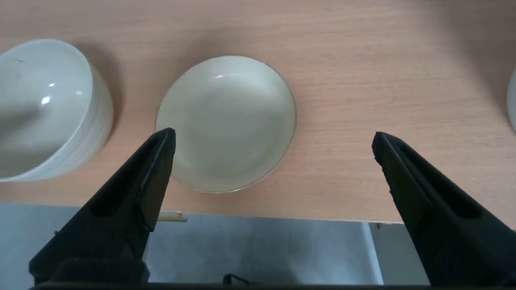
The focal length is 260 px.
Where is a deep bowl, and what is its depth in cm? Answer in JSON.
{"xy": [40, 105], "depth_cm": 31.2}
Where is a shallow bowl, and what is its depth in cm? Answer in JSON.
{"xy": [226, 121], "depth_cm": 27.8}
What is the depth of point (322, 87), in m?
0.274
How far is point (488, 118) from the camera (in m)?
0.240
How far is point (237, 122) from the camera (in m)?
0.276
